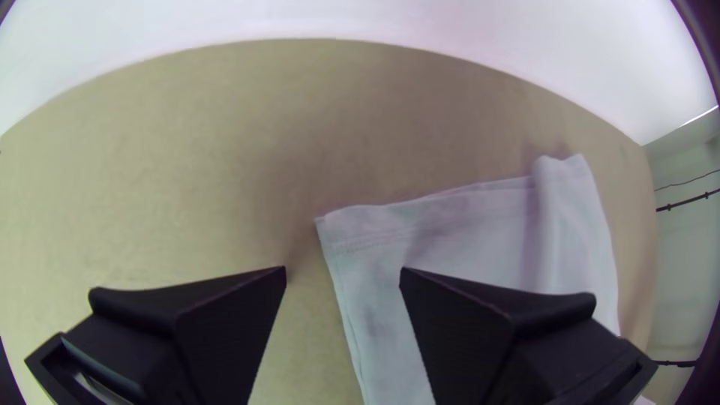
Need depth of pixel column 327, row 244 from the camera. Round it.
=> Close to 12cm.
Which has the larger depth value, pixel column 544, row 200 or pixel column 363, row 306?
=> It would be pixel column 544, row 200.
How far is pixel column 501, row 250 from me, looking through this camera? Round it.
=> Pixel column 501, row 250 sits about 14cm away.
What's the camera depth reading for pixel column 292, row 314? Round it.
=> It's 12cm away.
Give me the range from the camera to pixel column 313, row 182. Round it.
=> Close to 13cm.
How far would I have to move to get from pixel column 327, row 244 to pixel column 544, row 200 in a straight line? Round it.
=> 17cm or so.
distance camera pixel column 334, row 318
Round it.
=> Somewhere near 12cm.
